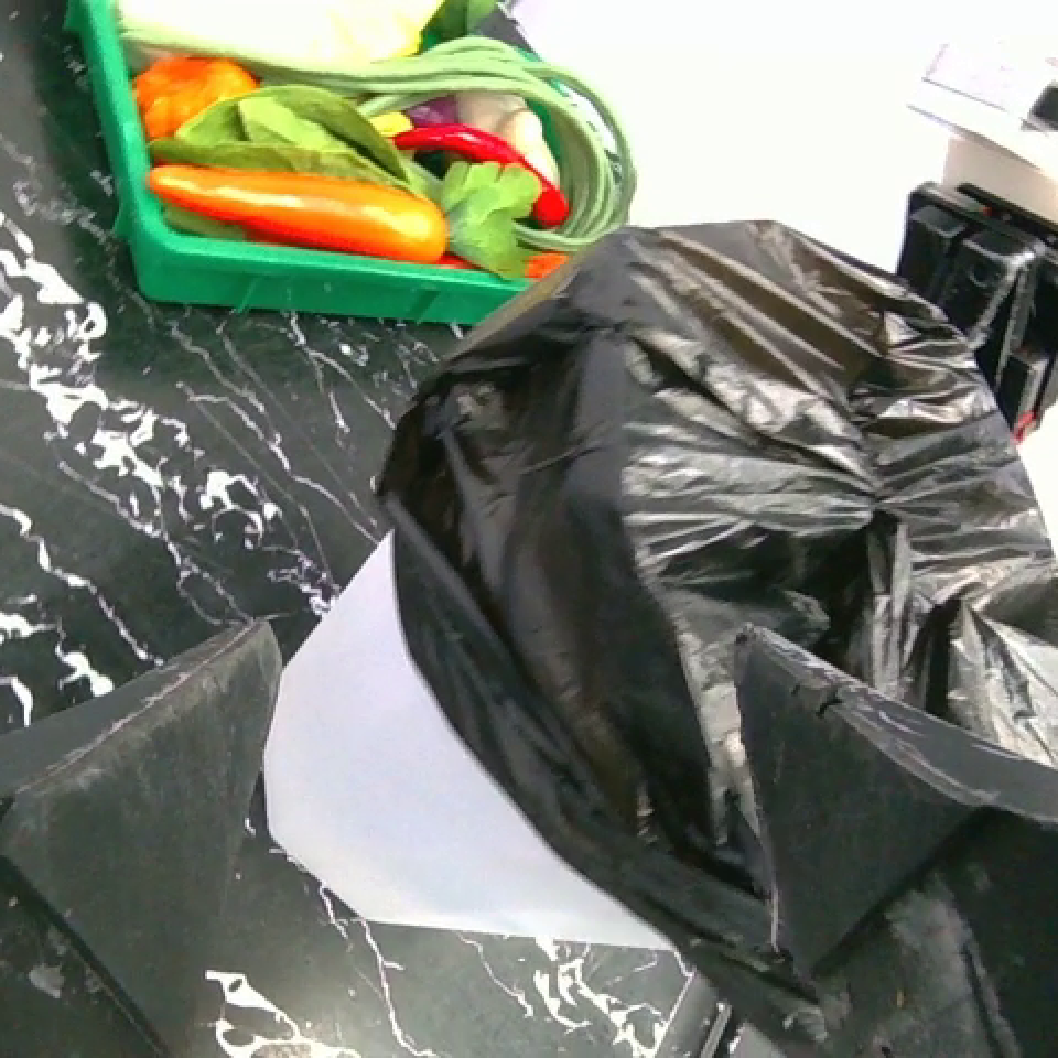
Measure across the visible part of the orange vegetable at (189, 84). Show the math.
Physical span: about 5.8 cm
Endpoints: (140, 111), (229, 62)
Apparent span = sqrt((229 - 140)^2 + (111 - 62)^2) = 102 px
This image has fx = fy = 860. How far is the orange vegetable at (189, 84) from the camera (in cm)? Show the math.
Distance = focal length * physical span / apparent span = 860 * 5.8 / 102 = 48.9 cm
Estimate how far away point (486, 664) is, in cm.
19.9
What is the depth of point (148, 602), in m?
0.408
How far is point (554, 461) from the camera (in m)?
0.188
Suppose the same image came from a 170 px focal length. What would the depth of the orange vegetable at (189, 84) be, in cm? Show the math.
Distance = focal length * physical span / apparent span = 170 * 5.8 / 102 = 9.7 cm
